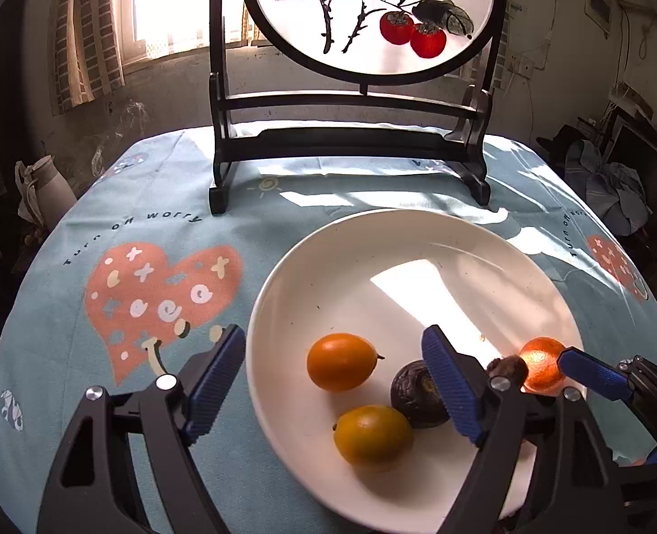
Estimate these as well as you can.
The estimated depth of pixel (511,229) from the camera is 29.2 centimetres.
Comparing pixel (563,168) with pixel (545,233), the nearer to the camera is pixel (545,233).
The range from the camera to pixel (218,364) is 8.9 centimetres.
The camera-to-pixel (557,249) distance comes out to 26.0 centimetres.
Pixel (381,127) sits 32.2 centimetres from the camera.
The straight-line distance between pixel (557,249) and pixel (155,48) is 112.9 centimetres.
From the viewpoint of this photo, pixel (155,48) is 54.6 centimetres away.
